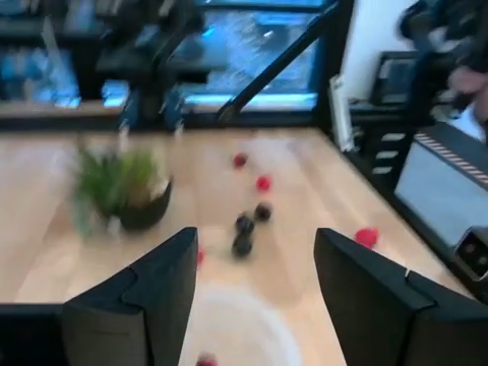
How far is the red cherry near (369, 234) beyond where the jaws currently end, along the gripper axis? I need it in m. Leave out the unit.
0.262

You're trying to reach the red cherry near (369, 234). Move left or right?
right

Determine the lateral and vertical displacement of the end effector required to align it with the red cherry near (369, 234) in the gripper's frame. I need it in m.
0.161 right, 0.137 down

